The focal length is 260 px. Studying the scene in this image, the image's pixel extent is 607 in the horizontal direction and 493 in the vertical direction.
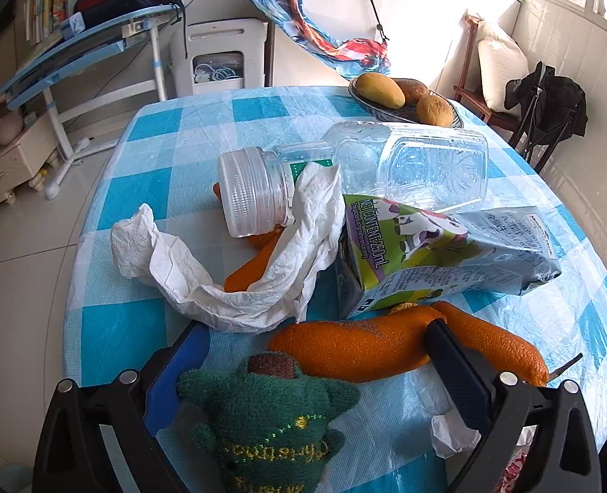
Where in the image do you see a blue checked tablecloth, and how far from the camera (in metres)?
(137, 329), 0.106 metres

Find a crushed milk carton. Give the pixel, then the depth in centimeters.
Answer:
(445, 261), 9.7 centimeters

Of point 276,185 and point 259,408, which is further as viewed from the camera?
point 276,185

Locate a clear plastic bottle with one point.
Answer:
(360,171)

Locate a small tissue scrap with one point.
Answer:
(450,435)

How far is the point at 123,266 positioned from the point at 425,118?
0.301 meters

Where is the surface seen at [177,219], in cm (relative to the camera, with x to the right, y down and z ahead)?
(-7.8, -1.7, 14.8)

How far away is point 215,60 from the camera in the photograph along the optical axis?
0.768m

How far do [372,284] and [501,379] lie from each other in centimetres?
5.7

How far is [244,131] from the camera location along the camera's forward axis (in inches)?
8.31

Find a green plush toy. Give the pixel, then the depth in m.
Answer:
(266, 431), 0.061 m

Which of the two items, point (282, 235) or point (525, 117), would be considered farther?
point (525, 117)

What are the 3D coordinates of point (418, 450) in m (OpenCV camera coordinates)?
(0.050, 0.091, 0.082)

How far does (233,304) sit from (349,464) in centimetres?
8.2

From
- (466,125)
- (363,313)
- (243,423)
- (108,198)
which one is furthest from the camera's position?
(466,125)

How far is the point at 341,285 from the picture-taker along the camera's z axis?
11.6 cm

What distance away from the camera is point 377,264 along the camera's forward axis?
9.0 centimetres

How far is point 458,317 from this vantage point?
0.109 m

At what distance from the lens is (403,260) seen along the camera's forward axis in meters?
0.089

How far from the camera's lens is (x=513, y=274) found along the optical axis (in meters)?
0.102

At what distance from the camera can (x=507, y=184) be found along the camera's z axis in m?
0.208

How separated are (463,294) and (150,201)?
207mm
